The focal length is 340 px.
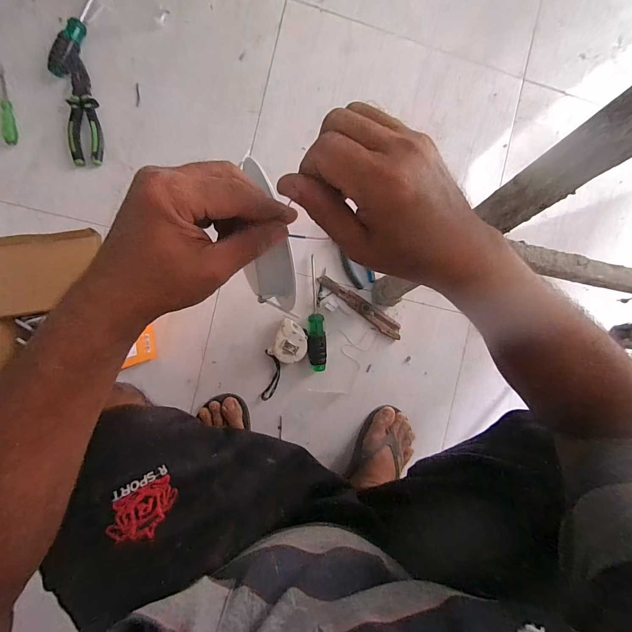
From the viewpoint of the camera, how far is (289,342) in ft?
2.008

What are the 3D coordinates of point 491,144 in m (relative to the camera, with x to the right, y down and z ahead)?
(0.358, -0.350, 0.693)

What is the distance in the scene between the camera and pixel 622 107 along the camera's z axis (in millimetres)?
250

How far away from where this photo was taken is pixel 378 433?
2.077 feet

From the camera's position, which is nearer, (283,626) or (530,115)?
(283,626)

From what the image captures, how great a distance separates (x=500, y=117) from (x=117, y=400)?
83.4 cm

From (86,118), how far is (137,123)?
3.12 inches

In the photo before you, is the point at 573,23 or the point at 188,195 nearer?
the point at 188,195

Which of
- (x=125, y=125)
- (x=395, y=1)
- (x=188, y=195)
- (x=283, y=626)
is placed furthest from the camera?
(x=395, y=1)

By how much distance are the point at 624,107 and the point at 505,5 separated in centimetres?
67.9

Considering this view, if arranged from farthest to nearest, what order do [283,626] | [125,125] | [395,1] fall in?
[395,1]
[125,125]
[283,626]

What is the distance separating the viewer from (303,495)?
1.288 ft

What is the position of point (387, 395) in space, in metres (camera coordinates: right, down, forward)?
(0.142, 0.159, 0.677)

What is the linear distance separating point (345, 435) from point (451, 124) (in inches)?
25.92

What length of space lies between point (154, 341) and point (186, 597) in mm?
459

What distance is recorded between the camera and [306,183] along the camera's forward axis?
0.199 metres

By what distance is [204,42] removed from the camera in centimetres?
62.4

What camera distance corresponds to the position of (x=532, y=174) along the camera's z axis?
319 mm

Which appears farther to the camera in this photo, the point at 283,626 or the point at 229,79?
the point at 229,79

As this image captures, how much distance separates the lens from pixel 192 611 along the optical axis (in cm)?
22.0

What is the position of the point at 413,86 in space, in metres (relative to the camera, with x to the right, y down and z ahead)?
(0.193, -0.456, 0.674)

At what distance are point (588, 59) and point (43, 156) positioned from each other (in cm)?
110.3

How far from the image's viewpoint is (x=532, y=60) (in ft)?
2.326
